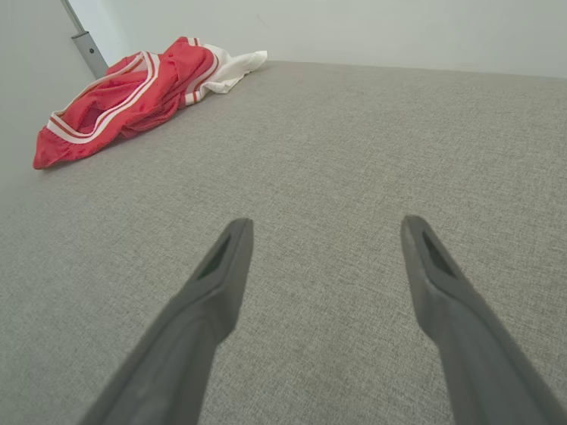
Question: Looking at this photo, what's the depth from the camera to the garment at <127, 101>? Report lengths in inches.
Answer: The depth is 17.1in.

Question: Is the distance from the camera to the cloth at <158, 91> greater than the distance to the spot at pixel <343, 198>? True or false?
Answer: true

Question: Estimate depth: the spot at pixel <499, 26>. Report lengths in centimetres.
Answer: Roughly 45.5cm from the viewpoint.

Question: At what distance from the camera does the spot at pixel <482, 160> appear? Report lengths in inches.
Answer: Close to 9.0in.

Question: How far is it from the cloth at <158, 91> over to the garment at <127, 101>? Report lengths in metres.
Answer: Around 0.037m, point to point.

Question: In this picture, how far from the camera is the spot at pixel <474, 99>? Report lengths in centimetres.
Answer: Depth: 29.7cm.

